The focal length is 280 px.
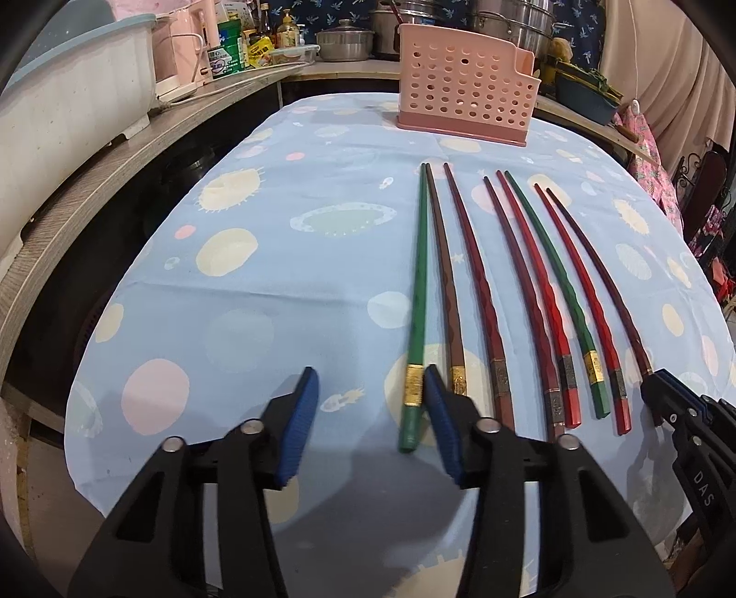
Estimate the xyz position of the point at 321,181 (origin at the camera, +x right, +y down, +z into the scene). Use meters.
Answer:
(-0.041, -0.101, 0.228)

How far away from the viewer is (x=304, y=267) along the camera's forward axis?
168 millimetres

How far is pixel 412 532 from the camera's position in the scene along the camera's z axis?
0.276ft

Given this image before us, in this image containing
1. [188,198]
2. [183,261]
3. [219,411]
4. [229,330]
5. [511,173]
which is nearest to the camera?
[219,411]

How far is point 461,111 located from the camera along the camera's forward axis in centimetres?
28.8

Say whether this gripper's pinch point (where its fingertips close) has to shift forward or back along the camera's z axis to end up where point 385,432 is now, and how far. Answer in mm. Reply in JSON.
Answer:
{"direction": "back", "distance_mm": 19}

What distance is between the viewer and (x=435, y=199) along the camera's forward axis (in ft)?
0.689

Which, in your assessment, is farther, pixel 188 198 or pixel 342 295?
pixel 188 198

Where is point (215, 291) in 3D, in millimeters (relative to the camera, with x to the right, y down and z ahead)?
(-95, -4, 157)

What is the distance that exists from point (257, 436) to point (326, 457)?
0.152ft

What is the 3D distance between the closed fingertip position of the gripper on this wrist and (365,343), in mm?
15

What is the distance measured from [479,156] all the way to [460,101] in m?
0.092

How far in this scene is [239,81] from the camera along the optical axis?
1.212 ft

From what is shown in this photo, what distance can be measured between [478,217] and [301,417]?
18.5 centimetres

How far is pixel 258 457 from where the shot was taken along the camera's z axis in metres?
0.065

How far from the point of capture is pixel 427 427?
0.372 feet

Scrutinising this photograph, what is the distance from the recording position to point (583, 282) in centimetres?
16.1

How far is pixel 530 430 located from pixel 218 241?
0.227 metres

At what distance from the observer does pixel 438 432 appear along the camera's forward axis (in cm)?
9.0

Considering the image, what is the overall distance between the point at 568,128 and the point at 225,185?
792 mm

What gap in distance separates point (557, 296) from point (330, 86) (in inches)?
26.17

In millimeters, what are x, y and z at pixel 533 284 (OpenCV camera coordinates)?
(105, -9, 159)

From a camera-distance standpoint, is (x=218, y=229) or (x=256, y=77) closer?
(x=218, y=229)

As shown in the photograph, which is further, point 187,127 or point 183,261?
point 187,127

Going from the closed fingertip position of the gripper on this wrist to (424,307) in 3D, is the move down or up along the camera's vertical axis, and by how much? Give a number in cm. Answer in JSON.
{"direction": "up", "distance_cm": 3.0}

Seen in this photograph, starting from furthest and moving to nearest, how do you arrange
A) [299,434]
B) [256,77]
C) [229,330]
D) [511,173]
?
[256,77]
[511,173]
[229,330]
[299,434]

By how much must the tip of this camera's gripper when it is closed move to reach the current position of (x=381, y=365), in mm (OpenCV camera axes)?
(6, -3, 1)
